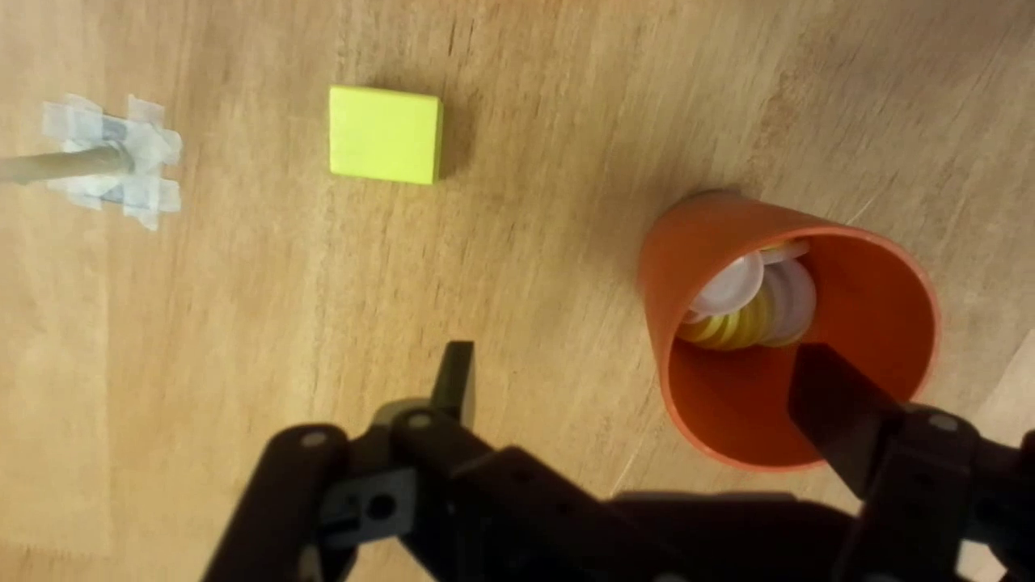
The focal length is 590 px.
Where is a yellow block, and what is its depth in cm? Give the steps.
Position in the image: (385, 136)
Opposite edges: (329, 129), (441, 141)
Span in pixels = sqrt((441 - 329)^2 + (141 - 129)^2) = 113 px
Real span ≈ 3.6 cm
Depth = focal length * real span / span in pixels = 590 * 3.6 / 113 = 18.8 cm
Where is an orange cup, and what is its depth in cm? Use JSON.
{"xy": [679, 242], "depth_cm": 19.1}
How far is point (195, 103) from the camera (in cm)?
21.3
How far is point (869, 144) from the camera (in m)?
0.225
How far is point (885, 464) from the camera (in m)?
0.095
